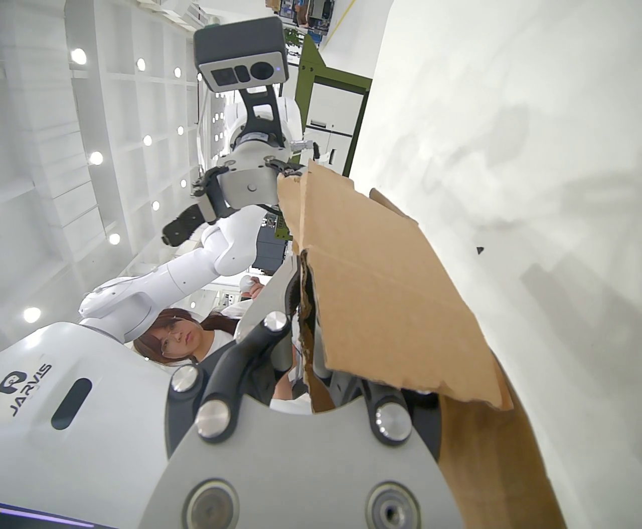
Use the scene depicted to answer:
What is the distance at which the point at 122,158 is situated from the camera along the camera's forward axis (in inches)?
162.74

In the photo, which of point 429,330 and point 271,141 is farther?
point 271,141

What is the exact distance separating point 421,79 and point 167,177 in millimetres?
6349

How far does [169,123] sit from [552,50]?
21.934 ft

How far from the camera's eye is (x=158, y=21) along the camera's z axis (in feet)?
13.907

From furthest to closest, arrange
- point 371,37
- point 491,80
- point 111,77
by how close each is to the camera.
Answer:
point 111,77, point 371,37, point 491,80

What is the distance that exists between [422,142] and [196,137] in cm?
734.2

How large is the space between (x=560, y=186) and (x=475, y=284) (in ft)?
0.340

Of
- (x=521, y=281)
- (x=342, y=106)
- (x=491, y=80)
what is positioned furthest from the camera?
(x=342, y=106)

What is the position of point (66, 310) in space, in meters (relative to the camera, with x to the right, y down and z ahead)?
(-4.020, 0.958, 3.520)

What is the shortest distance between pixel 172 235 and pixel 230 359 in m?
0.153

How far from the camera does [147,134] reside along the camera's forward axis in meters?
4.594

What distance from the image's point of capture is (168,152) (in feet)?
17.369

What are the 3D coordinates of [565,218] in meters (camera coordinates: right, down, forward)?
(0.168, -0.022, 0.148)

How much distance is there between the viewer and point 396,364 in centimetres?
6.6

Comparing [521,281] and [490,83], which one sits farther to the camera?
[490,83]

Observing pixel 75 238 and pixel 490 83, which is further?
pixel 75 238

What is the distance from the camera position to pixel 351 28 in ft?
8.915

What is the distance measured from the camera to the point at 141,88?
4243 millimetres

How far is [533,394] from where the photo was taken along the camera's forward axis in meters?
0.155

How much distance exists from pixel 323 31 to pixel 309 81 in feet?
14.987

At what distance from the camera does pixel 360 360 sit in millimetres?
64

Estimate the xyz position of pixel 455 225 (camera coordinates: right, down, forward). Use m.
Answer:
(0.150, -0.029, 0.253)
